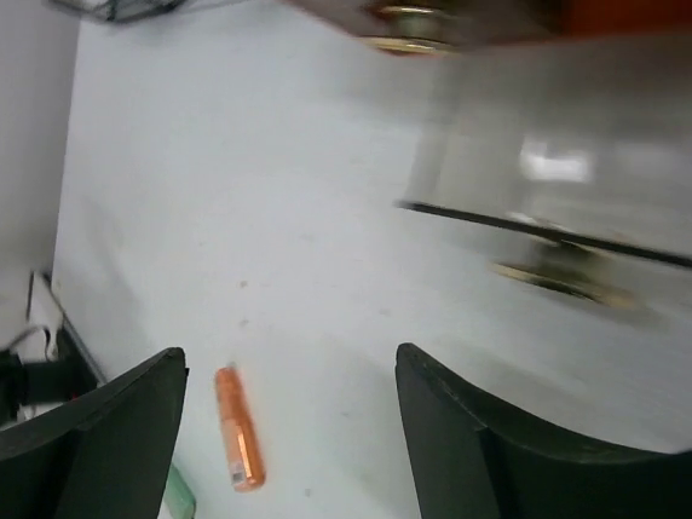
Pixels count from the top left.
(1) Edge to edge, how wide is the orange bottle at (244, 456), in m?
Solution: 0.021
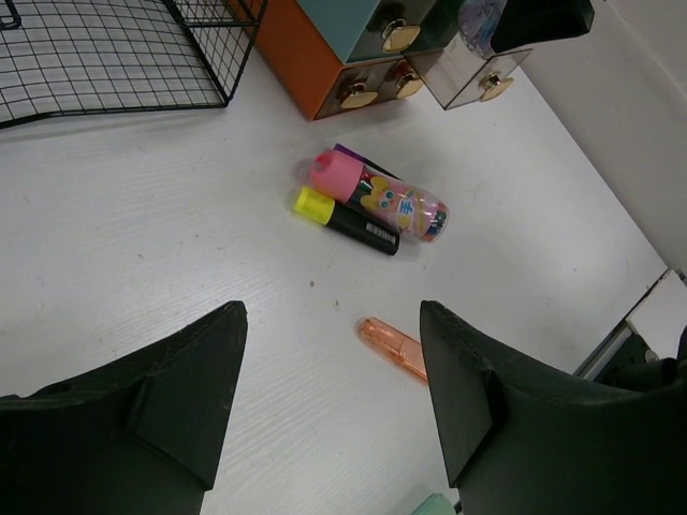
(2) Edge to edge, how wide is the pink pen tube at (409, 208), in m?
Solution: 0.037
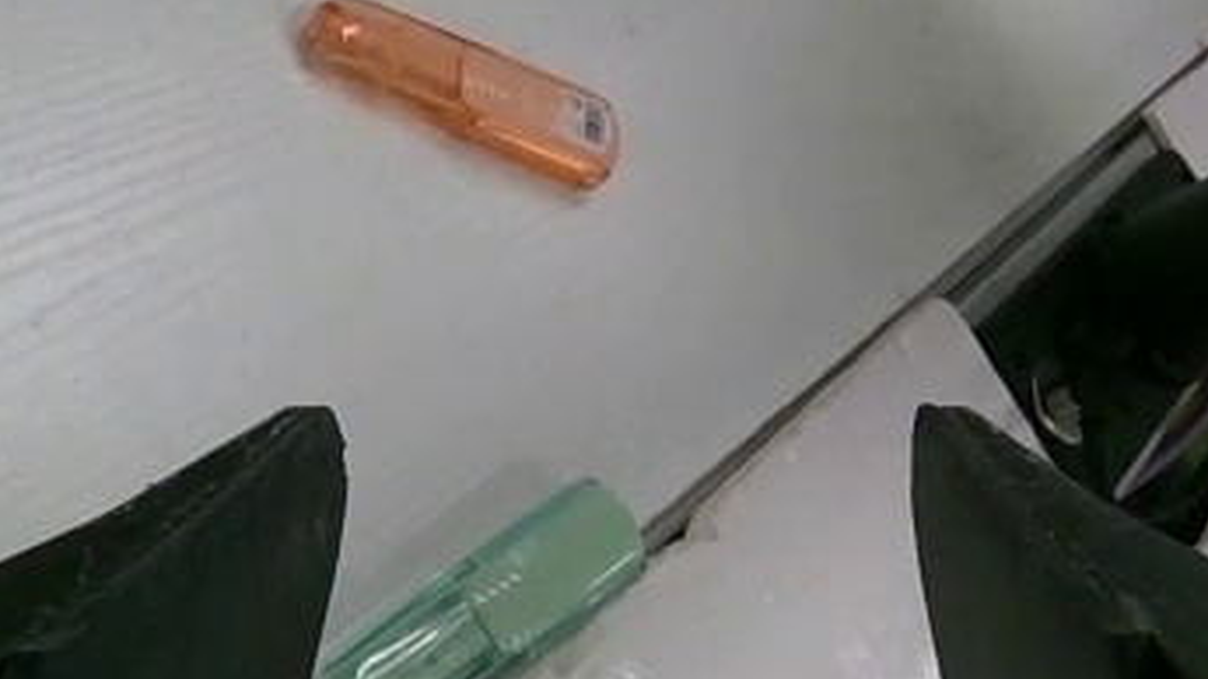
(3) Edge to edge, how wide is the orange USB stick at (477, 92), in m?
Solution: 0.022
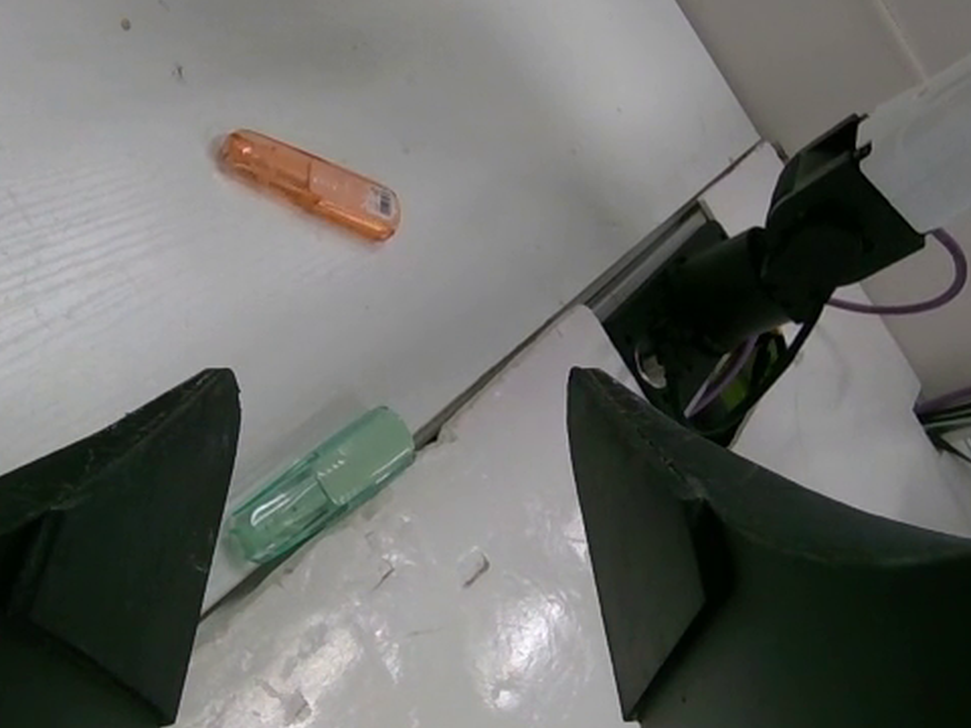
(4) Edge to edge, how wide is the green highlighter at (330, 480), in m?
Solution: 0.024
